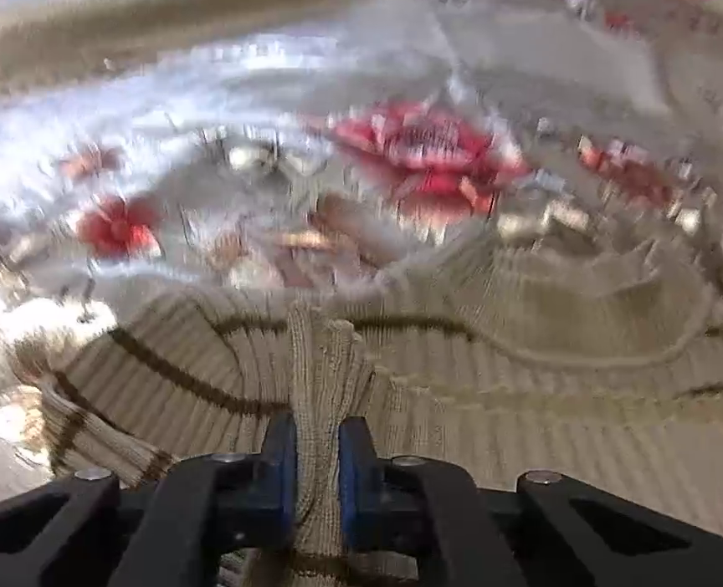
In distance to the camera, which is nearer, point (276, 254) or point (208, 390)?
point (208, 390)

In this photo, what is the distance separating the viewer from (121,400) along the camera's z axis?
0.174 meters

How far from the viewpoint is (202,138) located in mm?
264

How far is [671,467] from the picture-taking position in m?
0.192

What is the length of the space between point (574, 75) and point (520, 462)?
332mm

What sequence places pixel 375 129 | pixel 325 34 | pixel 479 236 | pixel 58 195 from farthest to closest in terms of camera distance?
pixel 325 34 > pixel 375 129 > pixel 479 236 > pixel 58 195

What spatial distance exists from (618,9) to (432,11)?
0.250 metres

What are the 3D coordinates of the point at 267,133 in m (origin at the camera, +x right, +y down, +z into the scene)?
(-0.043, -0.074, 0.279)

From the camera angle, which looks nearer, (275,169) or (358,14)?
(275,169)

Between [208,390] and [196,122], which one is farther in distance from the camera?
[196,122]

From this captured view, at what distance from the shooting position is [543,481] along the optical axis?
0.306 ft

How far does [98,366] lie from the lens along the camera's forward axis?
0.575 ft

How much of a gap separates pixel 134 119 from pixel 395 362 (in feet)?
0.542

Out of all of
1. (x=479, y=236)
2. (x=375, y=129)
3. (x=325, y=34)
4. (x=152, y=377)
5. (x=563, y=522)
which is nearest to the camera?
(x=563, y=522)

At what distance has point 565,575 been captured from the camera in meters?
0.072

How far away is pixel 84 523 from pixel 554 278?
21.6 cm

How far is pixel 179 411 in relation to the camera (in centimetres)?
17.6

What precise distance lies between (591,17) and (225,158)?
414 mm

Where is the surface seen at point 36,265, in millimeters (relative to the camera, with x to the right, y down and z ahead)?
(-111, -9, 194)

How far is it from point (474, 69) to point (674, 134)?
15.4 centimetres

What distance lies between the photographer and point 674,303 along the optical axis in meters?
0.261

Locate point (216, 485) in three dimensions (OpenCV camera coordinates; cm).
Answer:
(-2.3, 3.0, 9.4)

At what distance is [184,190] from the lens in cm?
24.0
